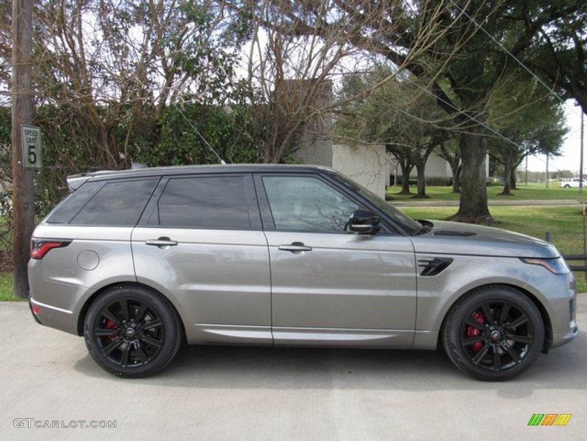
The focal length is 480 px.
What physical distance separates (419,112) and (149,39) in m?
7.04

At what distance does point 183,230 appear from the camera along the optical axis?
13.7 feet

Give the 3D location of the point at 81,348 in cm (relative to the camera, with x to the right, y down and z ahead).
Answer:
(-219, 132, 497)

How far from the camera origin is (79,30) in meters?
7.63

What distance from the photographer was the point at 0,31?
24.4ft

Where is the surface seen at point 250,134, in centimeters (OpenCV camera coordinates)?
(-73, -146, 816)

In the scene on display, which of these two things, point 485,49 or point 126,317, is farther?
point 485,49

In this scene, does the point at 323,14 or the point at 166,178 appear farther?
the point at 323,14

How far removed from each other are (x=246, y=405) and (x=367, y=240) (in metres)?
1.62

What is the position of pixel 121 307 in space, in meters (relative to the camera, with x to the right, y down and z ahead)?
(-1.50, 0.75, 4.18)

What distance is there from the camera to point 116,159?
27.3 feet

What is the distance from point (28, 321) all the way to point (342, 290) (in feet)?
13.7

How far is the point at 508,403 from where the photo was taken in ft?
12.1

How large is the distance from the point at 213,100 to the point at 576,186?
81.3m

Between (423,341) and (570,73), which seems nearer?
(423,341)

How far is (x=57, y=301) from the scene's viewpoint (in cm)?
427

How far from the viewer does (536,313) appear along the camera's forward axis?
395 centimetres

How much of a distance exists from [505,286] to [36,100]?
7329 mm

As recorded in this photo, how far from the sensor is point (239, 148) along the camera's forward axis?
8.08 meters

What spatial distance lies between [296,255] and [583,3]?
502 inches

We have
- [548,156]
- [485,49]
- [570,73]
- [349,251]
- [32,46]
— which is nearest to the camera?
[349,251]

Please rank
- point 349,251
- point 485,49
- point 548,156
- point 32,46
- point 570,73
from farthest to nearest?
point 548,156 > point 570,73 > point 485,49 > point 32,46 > point 349,251

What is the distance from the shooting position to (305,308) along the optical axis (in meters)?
4.01
